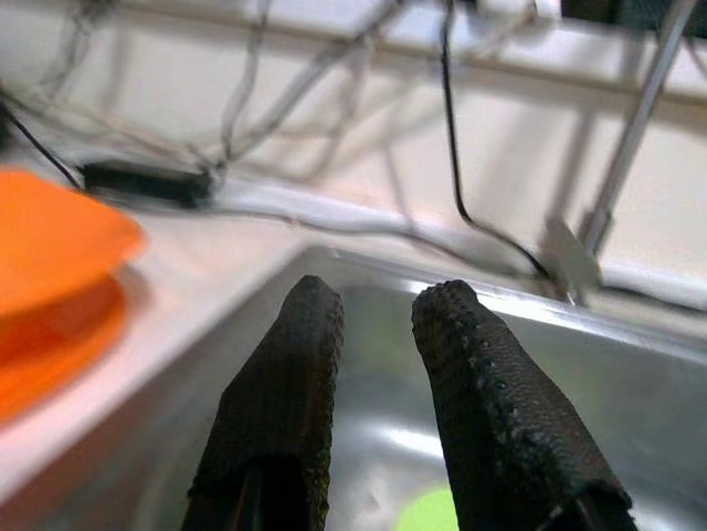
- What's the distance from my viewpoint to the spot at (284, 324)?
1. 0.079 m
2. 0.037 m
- 1.
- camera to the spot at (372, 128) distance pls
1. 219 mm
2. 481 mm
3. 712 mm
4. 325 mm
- 2.
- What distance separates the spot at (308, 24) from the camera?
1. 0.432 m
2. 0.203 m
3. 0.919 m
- 1.
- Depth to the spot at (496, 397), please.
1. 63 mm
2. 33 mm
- 1.
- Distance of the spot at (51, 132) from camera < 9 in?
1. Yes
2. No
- 2.
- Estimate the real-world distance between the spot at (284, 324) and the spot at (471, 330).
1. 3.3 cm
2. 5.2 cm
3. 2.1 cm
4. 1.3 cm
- 1.
